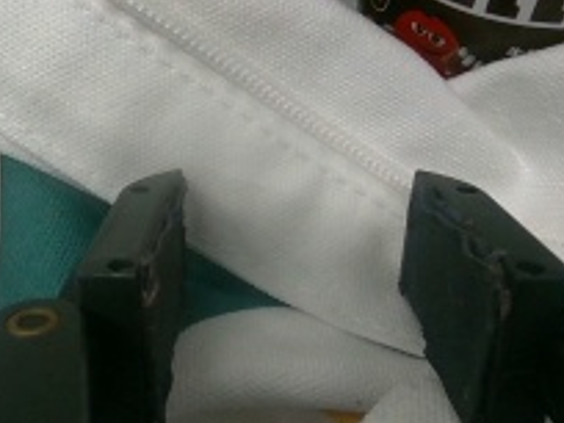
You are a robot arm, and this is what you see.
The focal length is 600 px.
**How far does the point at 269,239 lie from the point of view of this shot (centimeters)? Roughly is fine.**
Close to 11 cm.

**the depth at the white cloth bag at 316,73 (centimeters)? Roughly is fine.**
Its depth is about 11 cm.

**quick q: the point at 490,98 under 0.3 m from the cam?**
Yes

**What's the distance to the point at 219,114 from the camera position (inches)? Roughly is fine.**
Estimated at 4 in.

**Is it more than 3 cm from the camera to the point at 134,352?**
Yes

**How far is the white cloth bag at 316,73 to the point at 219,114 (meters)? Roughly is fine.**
Just about 0.02 m.

